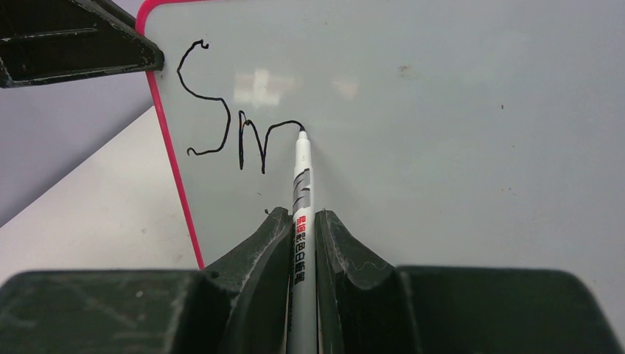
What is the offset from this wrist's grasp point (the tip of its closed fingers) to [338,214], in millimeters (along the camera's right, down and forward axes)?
(21, 7, 58)

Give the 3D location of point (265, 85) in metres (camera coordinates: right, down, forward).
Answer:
(-0.025, -0.052, 0.182)

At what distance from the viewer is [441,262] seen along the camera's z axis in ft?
0.660

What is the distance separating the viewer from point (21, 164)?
49.1 cm

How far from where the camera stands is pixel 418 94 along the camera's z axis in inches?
6.41

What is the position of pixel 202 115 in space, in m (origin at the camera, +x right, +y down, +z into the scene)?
(-0.068, -0.038, 0.201)

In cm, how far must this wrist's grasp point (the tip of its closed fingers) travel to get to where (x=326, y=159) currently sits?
5.3

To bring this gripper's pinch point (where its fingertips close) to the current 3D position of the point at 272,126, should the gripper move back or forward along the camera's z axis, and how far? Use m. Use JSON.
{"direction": "forward", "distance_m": 0.042}

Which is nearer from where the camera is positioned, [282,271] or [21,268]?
[282,271]

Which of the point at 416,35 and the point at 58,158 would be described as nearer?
the point at 416,35

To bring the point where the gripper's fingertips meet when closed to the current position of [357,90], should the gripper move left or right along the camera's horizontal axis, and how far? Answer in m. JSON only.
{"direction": "right", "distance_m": 0.028}

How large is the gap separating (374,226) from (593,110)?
0.124 m

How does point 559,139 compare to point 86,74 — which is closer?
point 559,139

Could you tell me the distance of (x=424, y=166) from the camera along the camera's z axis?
0.585ft

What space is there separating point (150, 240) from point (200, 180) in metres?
0.251

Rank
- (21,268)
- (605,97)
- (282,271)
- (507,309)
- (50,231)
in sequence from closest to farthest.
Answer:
(507,309)
(282,271)
(605,97)
(21,268)
(50,231)

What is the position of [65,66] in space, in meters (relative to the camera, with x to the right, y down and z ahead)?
(-0.140, -0.063, 0.180)

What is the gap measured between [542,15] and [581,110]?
0.048 metres

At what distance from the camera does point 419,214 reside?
7.56 inches

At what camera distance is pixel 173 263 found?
0.392 metres

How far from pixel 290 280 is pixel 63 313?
87 millimetres

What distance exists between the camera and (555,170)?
16.1cm

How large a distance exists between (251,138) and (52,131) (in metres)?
0.494

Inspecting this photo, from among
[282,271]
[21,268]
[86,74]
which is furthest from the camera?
[21,268]

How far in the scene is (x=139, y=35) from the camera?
183 millimetres

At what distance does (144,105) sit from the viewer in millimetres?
625

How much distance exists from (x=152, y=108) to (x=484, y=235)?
24.06 inches
